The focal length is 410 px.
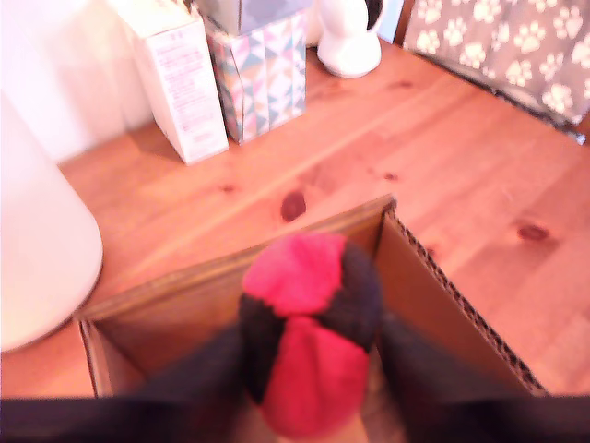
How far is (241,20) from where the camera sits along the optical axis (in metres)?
0.350

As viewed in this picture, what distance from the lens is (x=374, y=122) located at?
50.2 cm

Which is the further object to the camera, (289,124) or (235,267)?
(289,124)

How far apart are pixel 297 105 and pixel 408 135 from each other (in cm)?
13.5

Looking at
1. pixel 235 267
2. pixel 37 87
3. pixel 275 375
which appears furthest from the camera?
pixel 37 87

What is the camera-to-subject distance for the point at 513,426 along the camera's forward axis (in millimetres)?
54

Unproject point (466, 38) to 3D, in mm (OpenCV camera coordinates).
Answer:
(218, -242, 543)

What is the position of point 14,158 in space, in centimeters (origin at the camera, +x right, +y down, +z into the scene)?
(-17.8, -4.2, 26.3)

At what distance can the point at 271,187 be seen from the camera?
0.439 m

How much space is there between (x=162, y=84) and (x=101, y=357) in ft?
0.852

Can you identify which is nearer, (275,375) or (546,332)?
(275,375)

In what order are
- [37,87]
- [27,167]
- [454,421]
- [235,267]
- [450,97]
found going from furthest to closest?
1. [450,97]
2. [37,87]
3. [27,167]
4. [235,267]
5. [454,421]

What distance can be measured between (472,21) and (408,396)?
0.567m

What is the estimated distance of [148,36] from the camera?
32.6 cm

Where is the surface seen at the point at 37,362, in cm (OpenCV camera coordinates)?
(-20.9, 11.0, 33.5)

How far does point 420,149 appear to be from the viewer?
0.470 m

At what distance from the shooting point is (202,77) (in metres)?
0.375

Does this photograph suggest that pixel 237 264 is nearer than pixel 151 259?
Yes

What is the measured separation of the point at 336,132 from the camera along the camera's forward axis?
0.490m

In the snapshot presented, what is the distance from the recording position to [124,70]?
1.398 ft

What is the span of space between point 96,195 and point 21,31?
0.524ft

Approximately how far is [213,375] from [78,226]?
0.295 m

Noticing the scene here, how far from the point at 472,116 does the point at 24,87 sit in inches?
18.69
